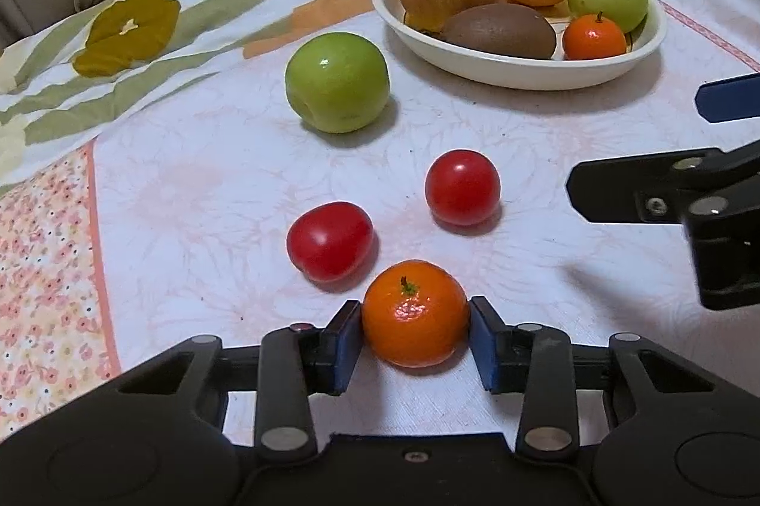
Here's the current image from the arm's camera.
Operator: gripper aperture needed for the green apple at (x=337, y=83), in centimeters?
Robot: About 5.1 centimeters.
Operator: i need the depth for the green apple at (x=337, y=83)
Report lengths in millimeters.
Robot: The camera is 201 millimeters from the green apple at (x=337, y=83).
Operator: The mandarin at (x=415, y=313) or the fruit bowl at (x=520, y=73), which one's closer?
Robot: The mandarin sits closer.
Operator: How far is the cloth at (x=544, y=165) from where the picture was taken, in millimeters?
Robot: 211 millimeters, roughly.
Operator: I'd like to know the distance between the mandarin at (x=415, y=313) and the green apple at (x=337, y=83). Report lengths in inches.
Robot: They're about 4.7 inches apart.
